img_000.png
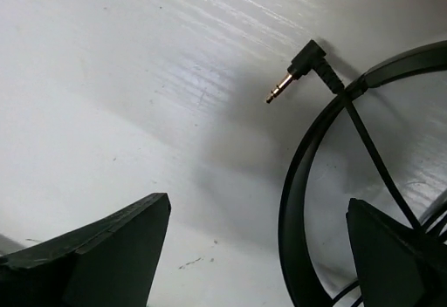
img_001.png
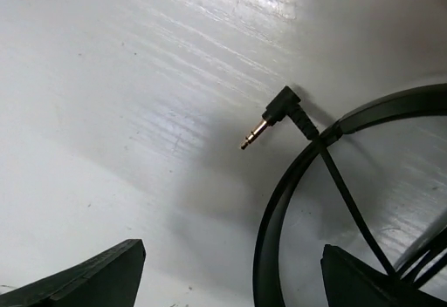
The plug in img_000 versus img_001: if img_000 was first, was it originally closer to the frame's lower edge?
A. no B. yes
A
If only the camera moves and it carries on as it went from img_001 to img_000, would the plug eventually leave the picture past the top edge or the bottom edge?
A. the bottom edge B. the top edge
B
